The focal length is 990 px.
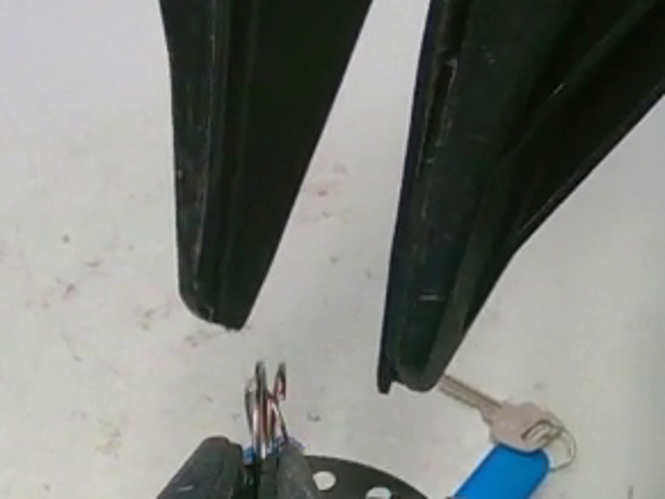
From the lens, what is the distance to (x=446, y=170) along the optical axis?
0.135 m

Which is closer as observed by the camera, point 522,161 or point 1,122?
point 522,161

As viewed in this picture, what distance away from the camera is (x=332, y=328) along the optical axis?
424mm

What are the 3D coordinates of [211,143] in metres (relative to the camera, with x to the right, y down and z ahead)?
(-0.018, -0.015, 0.147)

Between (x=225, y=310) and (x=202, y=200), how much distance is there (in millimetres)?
19

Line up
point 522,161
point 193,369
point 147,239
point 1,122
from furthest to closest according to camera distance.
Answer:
point 1,122 → point 147,239 → point 193,369 → point 522,161

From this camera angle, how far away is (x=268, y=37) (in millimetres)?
149

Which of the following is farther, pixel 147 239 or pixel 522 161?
pixel 147 239

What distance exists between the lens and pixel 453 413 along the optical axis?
0.379 metres

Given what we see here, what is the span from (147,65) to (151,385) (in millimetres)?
291

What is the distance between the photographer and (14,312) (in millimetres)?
457

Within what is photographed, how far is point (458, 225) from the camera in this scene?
13.7 centimetres

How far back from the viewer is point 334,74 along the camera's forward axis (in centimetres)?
17.6

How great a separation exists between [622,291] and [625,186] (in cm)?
7.6

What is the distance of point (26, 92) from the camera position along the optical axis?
2.068 ft

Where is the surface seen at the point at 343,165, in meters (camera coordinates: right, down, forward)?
(0.005, -0.042, 0.520)

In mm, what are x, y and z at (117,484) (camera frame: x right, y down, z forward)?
(-82, 90, 369)

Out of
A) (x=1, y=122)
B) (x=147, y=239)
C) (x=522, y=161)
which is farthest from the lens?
(x=1, y=122)

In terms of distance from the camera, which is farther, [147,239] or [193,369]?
[147,239]

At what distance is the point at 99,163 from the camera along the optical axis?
1.814 ft

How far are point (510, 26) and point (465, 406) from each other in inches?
10.63

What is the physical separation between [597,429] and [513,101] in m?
0.260

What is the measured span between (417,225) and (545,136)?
30 mm
